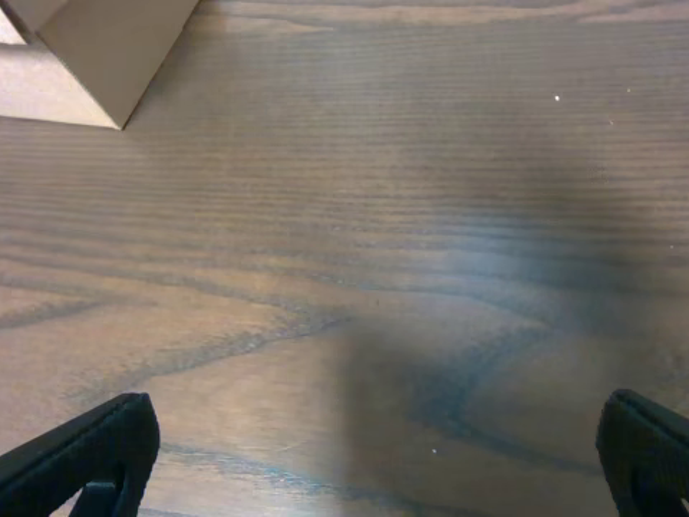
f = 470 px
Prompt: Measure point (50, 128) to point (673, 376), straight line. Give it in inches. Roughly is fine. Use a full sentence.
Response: Measured in 3D, the distance from point (50, 128) to point (673, 376) is 13 inches.

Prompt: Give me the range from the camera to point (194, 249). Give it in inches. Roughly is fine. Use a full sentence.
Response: Seen from the camera, point (194, 249) lies at a depth of 9 inches.

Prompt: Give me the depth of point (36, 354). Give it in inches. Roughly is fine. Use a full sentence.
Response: The picture puts point (36, 354) at a depth of 8 inches.

